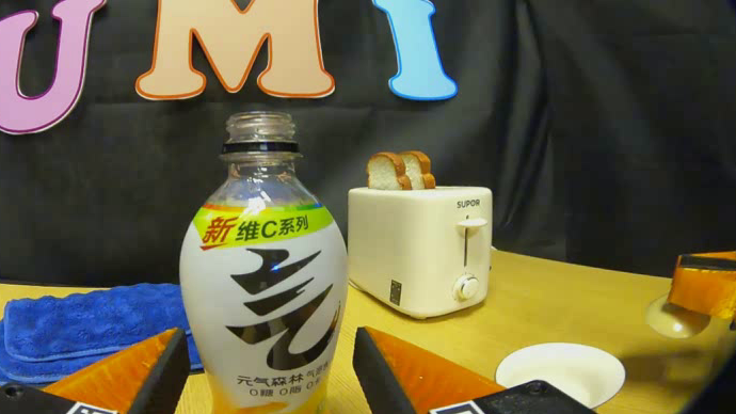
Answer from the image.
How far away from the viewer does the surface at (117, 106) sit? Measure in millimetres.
Approximately 438 millimetres.
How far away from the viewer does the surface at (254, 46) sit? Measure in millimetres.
Approximately 536 millimetres.
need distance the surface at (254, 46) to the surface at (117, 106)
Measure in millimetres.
Approximately 280 millimetres.
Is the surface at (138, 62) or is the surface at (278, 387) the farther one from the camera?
The surface at (138, 62).
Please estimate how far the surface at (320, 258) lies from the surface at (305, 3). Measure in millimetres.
Approximately 688 millimetres.
